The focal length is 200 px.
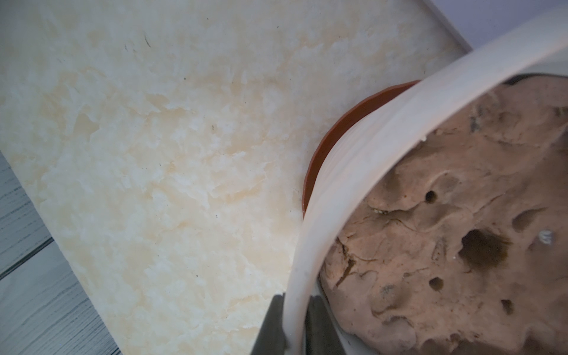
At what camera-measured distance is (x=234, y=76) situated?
20.4 cm

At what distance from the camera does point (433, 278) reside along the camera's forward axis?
113 mm

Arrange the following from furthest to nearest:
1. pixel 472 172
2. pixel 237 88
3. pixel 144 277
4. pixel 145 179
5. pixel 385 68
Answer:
1. pixel 144 277
2. pixel 145 179
3. pixel 237 88
4. pixel 385 68
5. pixel 472 172

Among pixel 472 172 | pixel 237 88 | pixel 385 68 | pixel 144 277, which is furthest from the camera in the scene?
pixel 144 277

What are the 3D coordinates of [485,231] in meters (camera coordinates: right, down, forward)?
(0.096, 0.021, 0.097)

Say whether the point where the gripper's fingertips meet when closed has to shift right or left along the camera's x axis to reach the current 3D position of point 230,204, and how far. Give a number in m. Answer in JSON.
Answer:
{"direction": "left", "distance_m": 0.071}

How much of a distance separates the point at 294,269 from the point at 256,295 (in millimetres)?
241

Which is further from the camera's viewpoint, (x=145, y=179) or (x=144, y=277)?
(x=144, y=277)

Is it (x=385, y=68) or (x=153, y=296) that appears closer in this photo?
(x=385, y=68)

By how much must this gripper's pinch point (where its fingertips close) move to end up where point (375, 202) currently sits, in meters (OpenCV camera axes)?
(0.045, -0.041, 0.007)

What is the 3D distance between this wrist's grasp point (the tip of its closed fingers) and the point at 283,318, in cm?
2.8

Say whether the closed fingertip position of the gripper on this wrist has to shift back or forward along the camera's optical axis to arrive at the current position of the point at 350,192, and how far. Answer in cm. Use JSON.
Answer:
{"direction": "back", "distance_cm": 3.5}

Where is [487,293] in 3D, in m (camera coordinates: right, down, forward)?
(0.105, 0.054, 0.105)

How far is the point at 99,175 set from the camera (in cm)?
25.8

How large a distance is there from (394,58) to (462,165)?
0.440 feet

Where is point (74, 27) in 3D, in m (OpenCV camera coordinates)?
(-0.233, -0.159, 0.215)

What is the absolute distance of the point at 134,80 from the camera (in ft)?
0.722

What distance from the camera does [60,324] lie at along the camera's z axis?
35.1cm

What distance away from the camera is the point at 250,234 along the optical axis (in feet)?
0.817

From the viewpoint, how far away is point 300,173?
22.0 cm

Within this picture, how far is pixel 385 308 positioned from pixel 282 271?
15.6cm

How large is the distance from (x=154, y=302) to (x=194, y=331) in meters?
0.074

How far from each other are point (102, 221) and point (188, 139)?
18.4cm

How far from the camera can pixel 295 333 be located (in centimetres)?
6.7

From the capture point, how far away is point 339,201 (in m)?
0.061

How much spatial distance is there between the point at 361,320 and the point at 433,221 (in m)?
0.070

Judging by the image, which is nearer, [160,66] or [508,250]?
[508,250]
